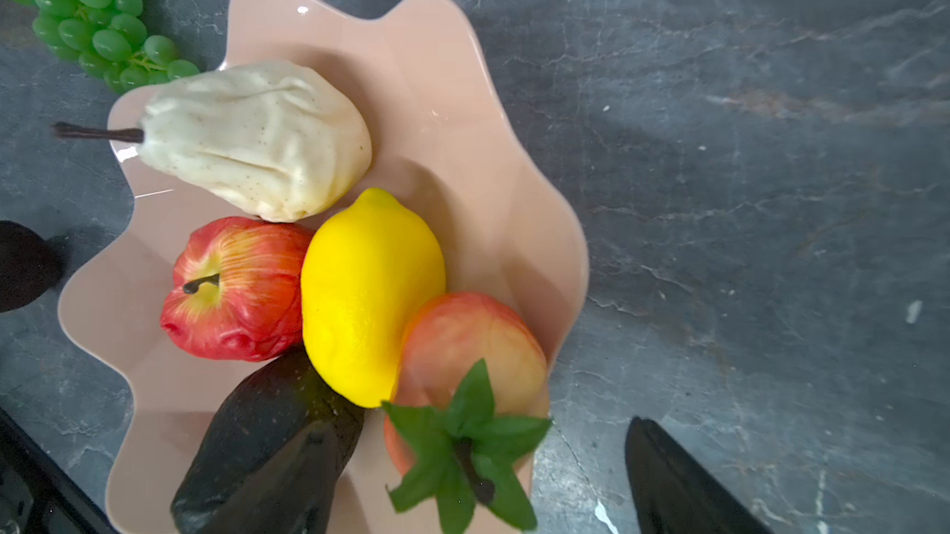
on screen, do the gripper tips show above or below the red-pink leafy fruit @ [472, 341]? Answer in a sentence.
In the picture, the gripper tips are below the red-pink leafy fruit @ [472, 341].
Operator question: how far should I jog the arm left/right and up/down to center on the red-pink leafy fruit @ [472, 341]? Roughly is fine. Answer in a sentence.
The in-plane displacement between the gripper axis and the red-pink leafy fruit @ [472, 341] amounts to 1 mm left and 17 mm up.
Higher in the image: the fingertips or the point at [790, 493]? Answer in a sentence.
In the image, the fingertips appear higher than the point at [790, 493].
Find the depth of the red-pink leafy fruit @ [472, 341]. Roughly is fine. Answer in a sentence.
The distance between the lens and the red-pink leafy fruit @ [472, 341] is 100 mm.
